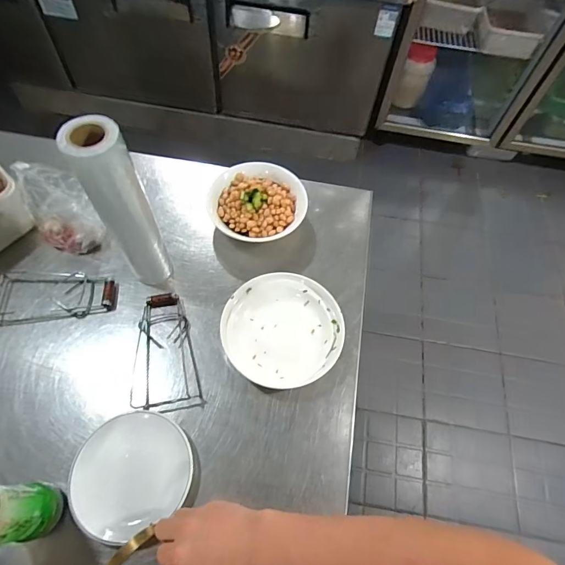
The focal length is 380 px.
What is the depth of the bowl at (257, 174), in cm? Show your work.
Endpoints: (207, 203), (308, 203)
Physical span ~ 19.8 cm
Span in pixels = 308 - 207 = 101 px
Distance from the camera = focal length * physical span / span in pixels = 380 * 19.8 / 101 = 74.5 cm
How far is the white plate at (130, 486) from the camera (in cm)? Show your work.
Endpoints: (128, 412), (127, 542)
Physical span ~ 18.2 cm
Span in pixels = sqrt((128 - 127)**2 + (542 - 412)**2) = 130 px
Distance from the camera = focal length * physical span / span in pixels = 380 * 18.2 / 130 = 53.2 cm
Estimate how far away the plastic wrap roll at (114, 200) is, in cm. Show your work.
Endpoints: (75, 117), (171, 278)
Physical span ~ 27.6 cm
Span in pixels = sqrt((171 - 75)**2 + (278 - 117)**2) = 187 px
Distance from the camera = focal length * physical span / span in pixels = 380 * 27.6 / 187 = 56.1 cm
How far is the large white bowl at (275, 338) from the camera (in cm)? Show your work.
Endpoints: (219, 331), (345, 331)
Physical span ~ 20.8 cm
Span in pixels = 345 - 219 = 126 px
Distance from the camera = focal length * physical span / span in pixels = 380 * 20.8 / 126 = 62.7 cm
